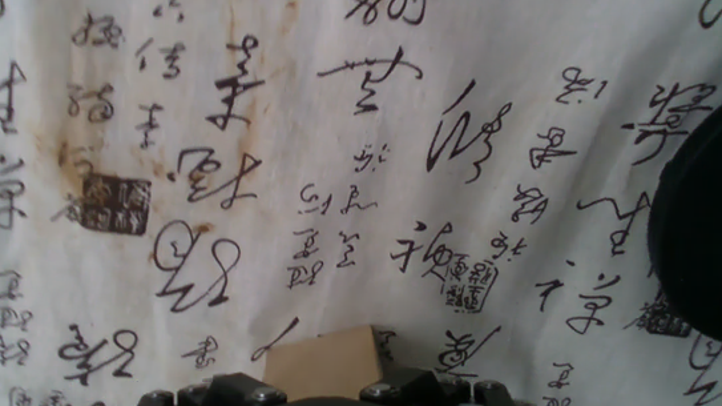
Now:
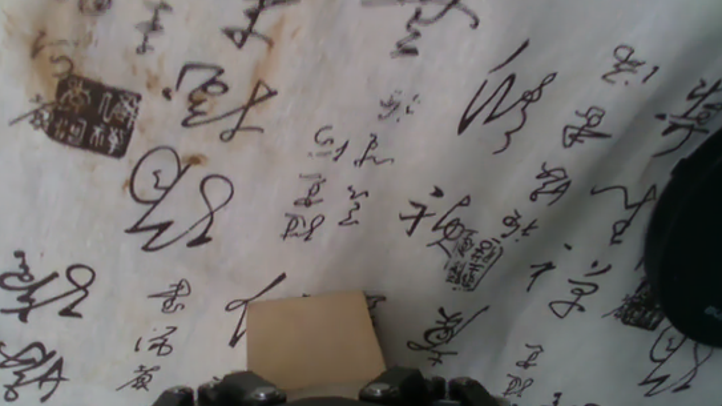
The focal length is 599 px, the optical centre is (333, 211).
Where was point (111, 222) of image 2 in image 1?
[143, 290]
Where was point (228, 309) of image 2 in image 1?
[253, 359]
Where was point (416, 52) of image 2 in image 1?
[376, 108]
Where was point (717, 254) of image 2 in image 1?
[721, 251]
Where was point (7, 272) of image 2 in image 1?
[65, 343]
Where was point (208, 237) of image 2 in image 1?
[225, 296]
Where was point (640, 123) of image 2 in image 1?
[605, 135]
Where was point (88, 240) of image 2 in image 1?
[127, 308]
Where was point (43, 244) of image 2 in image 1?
[91, 315]
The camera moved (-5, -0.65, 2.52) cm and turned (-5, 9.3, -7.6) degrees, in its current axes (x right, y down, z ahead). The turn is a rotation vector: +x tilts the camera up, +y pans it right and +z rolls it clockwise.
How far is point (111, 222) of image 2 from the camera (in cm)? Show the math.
In image 1: (143, 290)
Lens distortion: small
With the camera's turn undone = (143, 290) rotated by (5, -9.3, 7.6) degrees = (25, 207)
Disparity in x = 25 - 111 = -86 px
Pixels from centre = 25 - 333 = -308 px
Depth = (focal length * move right - pixels from centre * move ahead) / disparity = (599 * (-5) - (-308) * 2.52) / (-86) = (-2995 - (-776.16)) / (-86) = -2218.84 / (-86) = 25.8 cm
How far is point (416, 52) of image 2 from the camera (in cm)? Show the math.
In image 1: (376, 108)
Lens distortion: small
With the camera's turn undone = (376, 108) rotated by (5, -9.3, 7.6) degrees = (296, 54)
Disparity in x = 296 - 416 = -120 px
Pixels from centre = 296 - 333 = -37 px
Depth = (focal length * move right - pixels from centre * move ahead) / disparity = (599 * (-5) - (-37) * 2.52) / (-120) = (-2995 - (-93.24)) / (-120) = -2901.76 / (-120) = 24.2 cm
